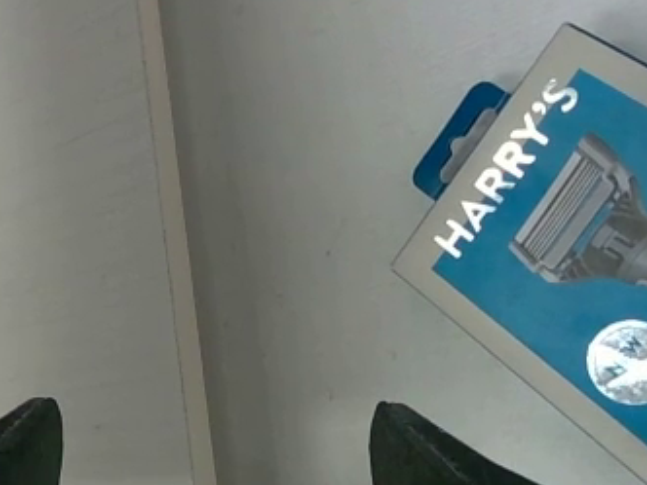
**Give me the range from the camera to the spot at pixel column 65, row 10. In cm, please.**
Roughly 38.9 centimeters.

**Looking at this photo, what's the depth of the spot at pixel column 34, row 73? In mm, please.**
Roughly 399 millimeters.

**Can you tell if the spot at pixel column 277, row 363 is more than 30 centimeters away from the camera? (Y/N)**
Y.

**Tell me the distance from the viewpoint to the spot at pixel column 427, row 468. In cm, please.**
Roughly 10.7 centimeters.

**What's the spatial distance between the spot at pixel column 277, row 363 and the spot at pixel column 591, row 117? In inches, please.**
Roughly 7.2 inches.

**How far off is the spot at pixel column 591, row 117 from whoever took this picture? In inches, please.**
Roughly 11.3 inches.

